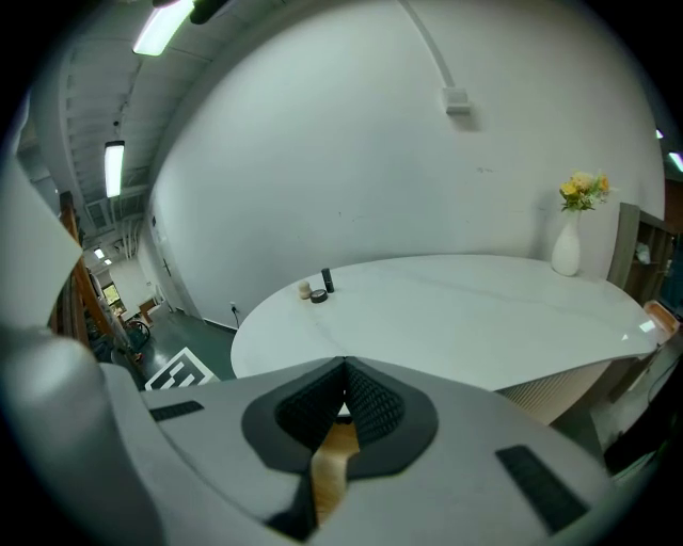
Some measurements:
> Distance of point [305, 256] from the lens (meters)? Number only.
0.804
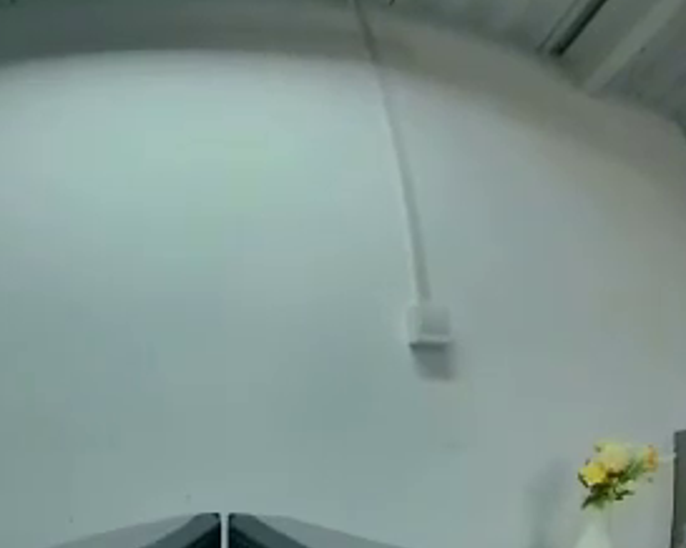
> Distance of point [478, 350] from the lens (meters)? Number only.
1.051
